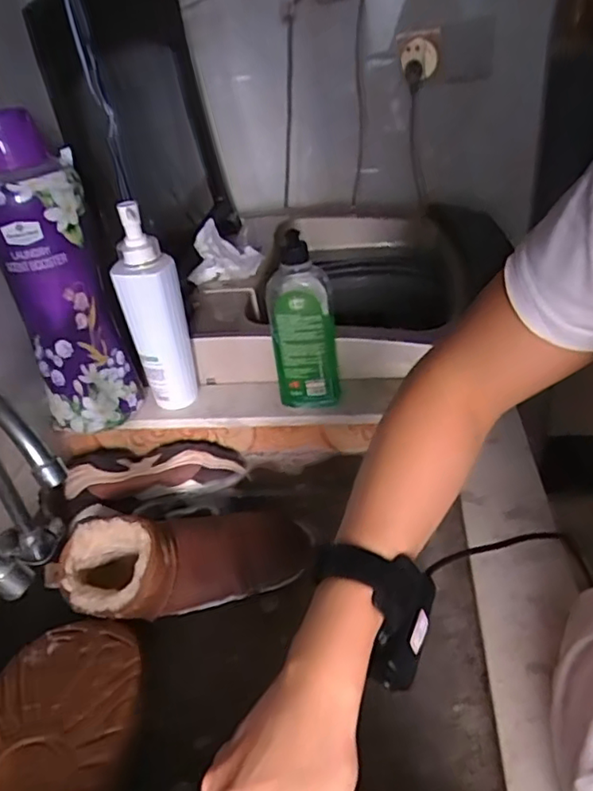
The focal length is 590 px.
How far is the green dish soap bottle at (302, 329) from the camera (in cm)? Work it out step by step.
Edge pixels: (290, 228), (310, 408)
Physical size: about 20.5 cm
Apparent size = sqrt((310 - 290)^2 + (408 - 228)^2) = 181 px
Depth = focal length * physical size / apparent size = 590 * 20.5 / 181 = 66.8 cm
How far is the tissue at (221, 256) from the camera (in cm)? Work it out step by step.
Edge pixels: (197, 234), (255, 275)
Physical size: about 11.1 cm
Apparent size = sqrt((255 - 197)^2 + (275 - 234)^2) = 71 px
Depth = focal length * physical size / apparent size = 590 * 11.1 / 71 = 92.2 cm
